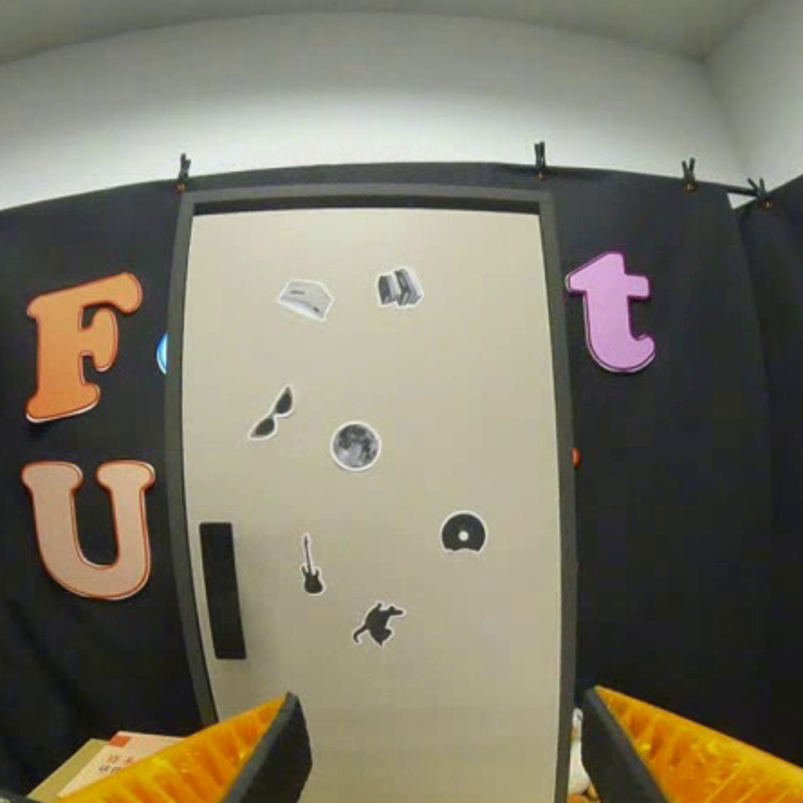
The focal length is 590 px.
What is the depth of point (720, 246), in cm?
110.8
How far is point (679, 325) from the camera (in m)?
1.083
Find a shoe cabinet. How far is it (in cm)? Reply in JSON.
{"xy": [374, 524], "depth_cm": 43.4}
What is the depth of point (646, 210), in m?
1.095
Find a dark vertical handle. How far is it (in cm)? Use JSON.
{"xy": [221, 590], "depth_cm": 41.7}
